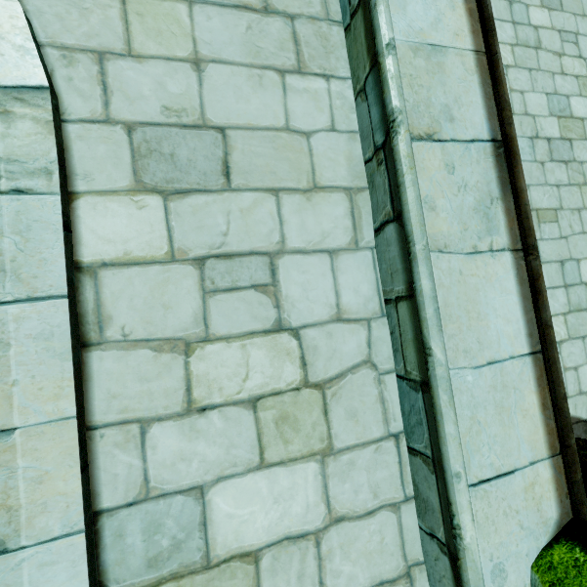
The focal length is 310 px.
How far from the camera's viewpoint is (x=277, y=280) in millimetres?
1552

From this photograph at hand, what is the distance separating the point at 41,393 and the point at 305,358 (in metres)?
1.06

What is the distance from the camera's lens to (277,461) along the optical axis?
146 centimetres

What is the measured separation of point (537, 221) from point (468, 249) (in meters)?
3.42

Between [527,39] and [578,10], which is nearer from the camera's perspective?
[527,39]

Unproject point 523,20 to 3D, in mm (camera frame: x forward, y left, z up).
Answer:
(4256, -3182, 3789)

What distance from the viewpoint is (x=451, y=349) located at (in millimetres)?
1378

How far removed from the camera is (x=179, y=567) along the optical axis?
4.35ft

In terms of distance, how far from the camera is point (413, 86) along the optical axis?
1.49 m

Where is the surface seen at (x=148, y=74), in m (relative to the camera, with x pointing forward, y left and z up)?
(1.52, 0.69, 1.05)

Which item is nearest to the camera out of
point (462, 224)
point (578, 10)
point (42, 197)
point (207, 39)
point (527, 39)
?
point (42, 197)

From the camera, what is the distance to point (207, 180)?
1.53 meters

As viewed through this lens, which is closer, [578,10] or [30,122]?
[30,122]

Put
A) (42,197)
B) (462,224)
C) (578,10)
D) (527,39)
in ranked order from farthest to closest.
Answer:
(578,10) → (527,39) → (462,224) → (42,197)

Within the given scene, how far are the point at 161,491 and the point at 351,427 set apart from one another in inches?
35.2

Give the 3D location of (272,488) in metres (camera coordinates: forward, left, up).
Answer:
(1.44, 0.09, -0.90)

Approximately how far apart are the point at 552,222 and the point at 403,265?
3.83 m

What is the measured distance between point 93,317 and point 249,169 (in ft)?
3.25

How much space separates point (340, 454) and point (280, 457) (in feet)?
0.98

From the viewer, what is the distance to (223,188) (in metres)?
1.54

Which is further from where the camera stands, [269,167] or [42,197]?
[269,167]

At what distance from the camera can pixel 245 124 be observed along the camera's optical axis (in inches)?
63.8

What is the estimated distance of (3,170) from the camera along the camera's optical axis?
1253 millimetres
